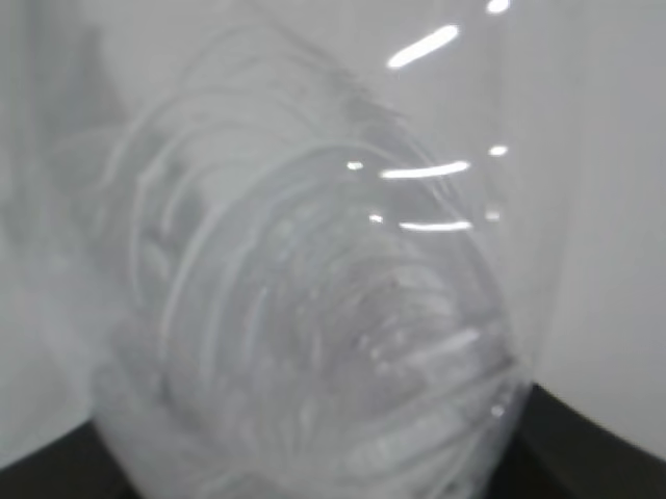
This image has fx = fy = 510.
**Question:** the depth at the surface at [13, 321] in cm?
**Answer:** 24.8 centimeters.

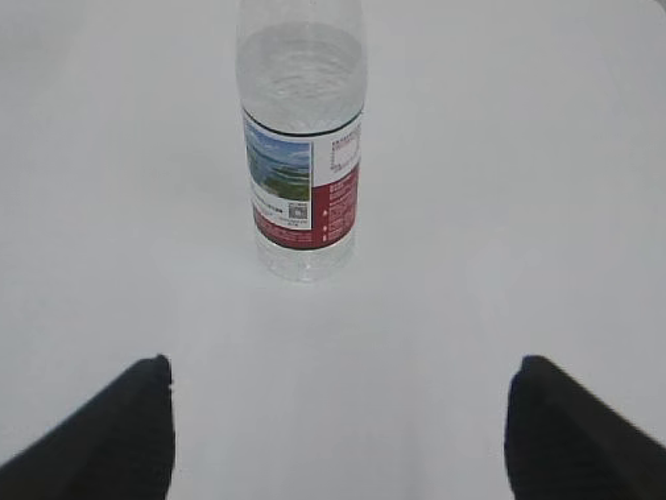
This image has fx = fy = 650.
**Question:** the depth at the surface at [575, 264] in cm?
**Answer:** 40.6 centimeters.

